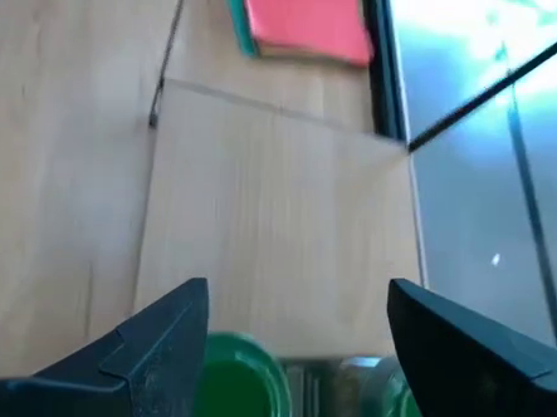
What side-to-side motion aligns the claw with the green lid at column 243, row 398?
1.6 centimetres to the left
